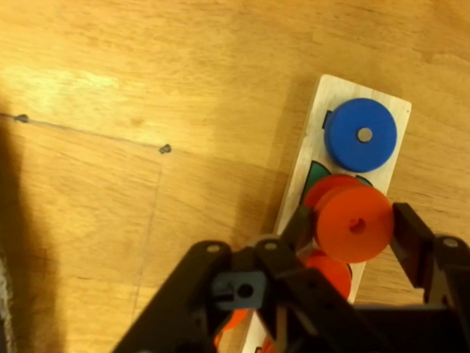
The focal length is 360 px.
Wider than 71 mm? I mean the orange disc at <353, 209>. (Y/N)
N
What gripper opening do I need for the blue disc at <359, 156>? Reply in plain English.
Probably around 37 mm.
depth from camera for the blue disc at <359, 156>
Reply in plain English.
Roughly 181 mm from the viewpoint.
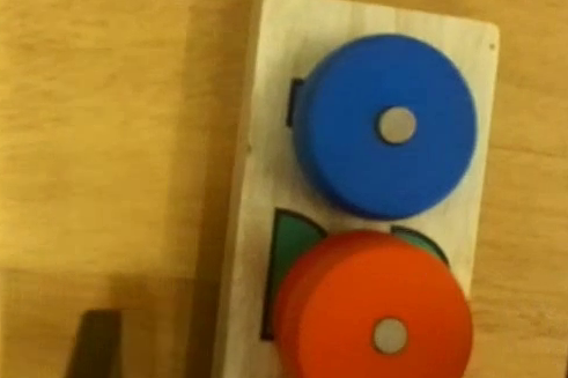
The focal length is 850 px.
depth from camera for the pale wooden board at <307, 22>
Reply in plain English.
Roughly 166 mm from the viewpoint.
